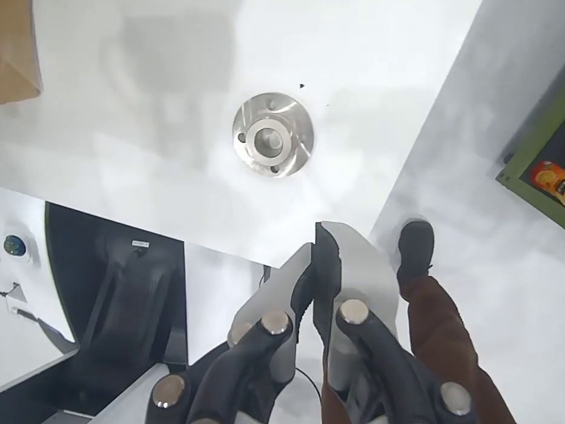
Estimate the distance between the camera and the round metal flange at <271, 126>.
(A) 0.402 m (B) 0.199 m
(B) 0.199 m
For my lab report, what is the width of the round metal flange at <271, 126>?
(A) 0.058 m (B) 0.016 m (C) 0.031 m
(A) 0.058 m
